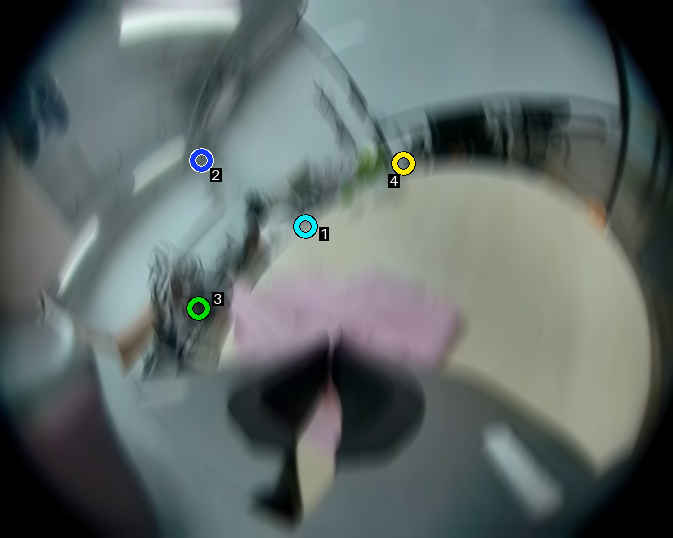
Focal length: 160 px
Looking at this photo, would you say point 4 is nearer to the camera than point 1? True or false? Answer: false
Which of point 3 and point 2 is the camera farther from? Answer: point 2
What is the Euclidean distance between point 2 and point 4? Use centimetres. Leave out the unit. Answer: 522.1
